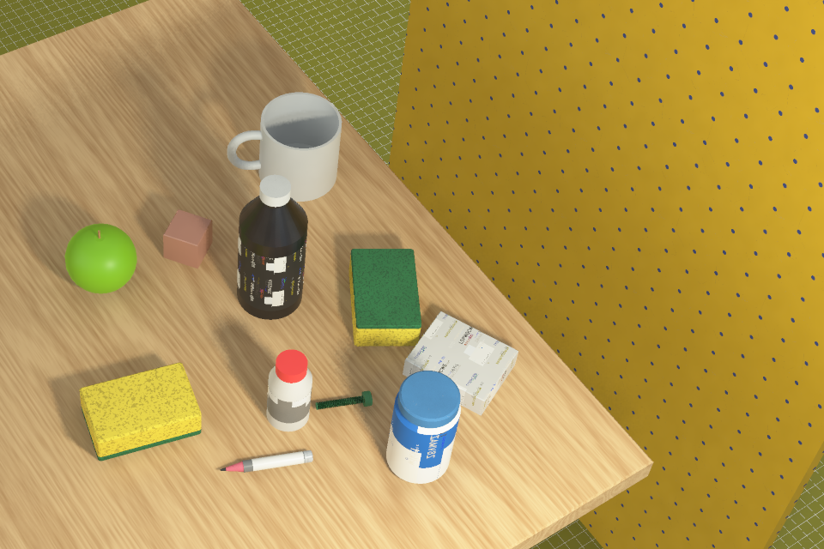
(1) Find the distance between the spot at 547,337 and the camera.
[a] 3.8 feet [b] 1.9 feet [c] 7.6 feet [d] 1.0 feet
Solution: c
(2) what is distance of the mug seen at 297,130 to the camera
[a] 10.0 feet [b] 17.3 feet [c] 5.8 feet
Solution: c
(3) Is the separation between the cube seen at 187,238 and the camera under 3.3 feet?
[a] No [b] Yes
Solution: a
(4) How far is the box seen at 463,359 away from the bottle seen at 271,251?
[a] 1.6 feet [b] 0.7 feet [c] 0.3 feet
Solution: b
